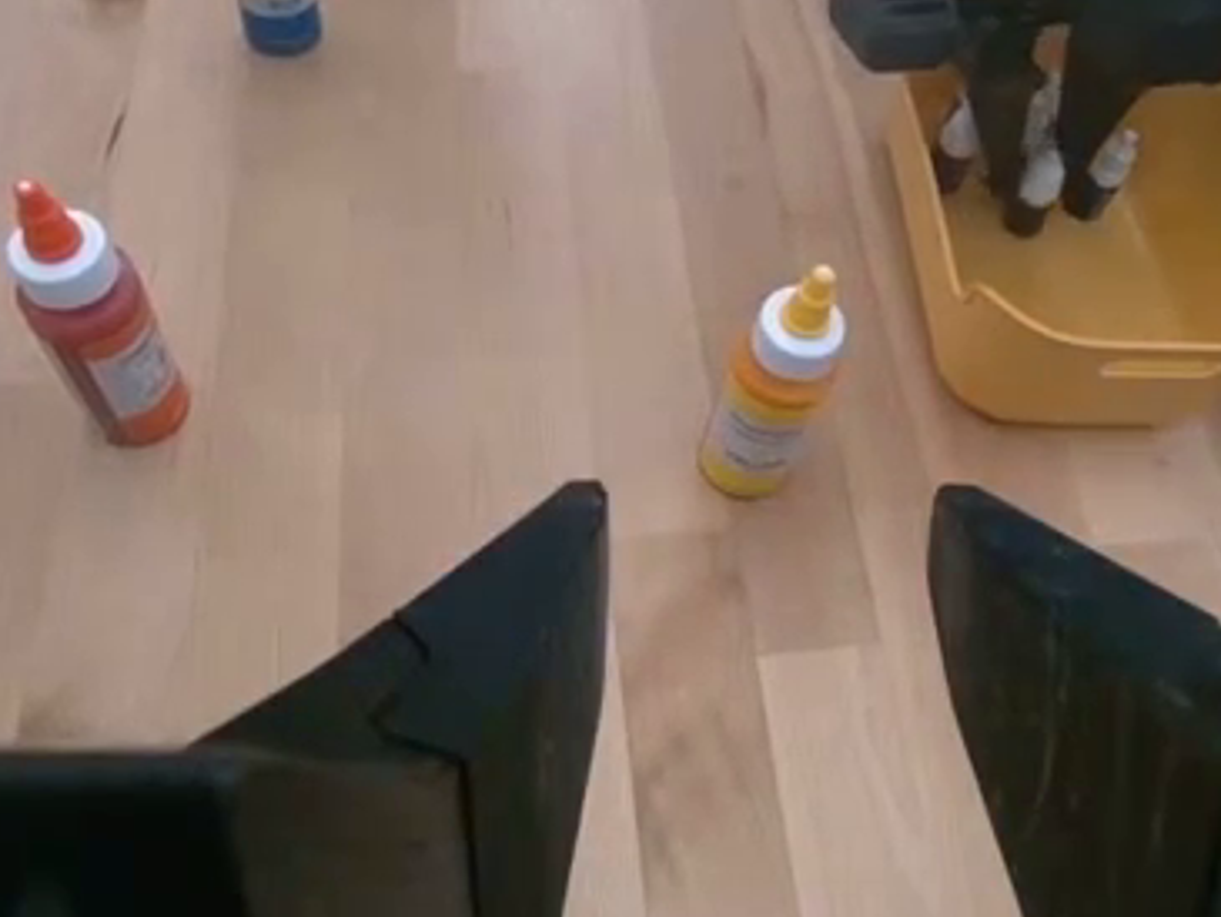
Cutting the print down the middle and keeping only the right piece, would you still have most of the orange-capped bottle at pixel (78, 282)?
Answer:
No
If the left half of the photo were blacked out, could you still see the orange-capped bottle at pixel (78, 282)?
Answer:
No
